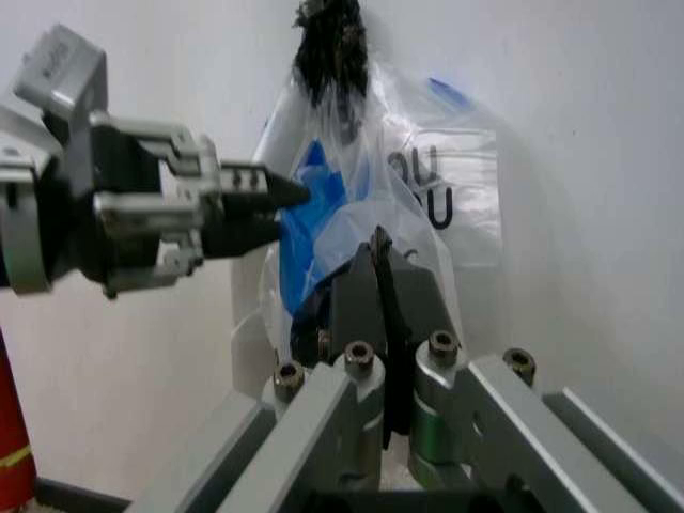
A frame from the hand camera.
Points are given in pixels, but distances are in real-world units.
dist the point at (596, 227) to the point at (559, 123)? About 3.5 in, straight-line.
How far away from the viewer does the point at (343, 39) sit? Approximately 14.2 in.
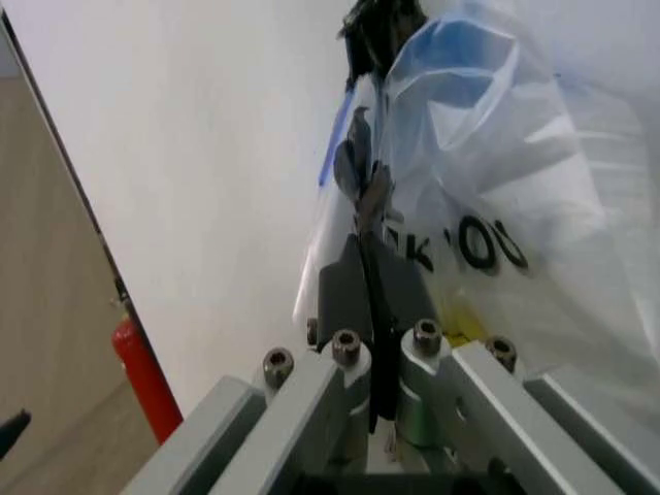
dist the point at (153, 353) to the point at (106, 237)? About 9.9 in, straight-line.
How far away from the viewer does the point at (153, 353) sit? Approximately 34.6 in.
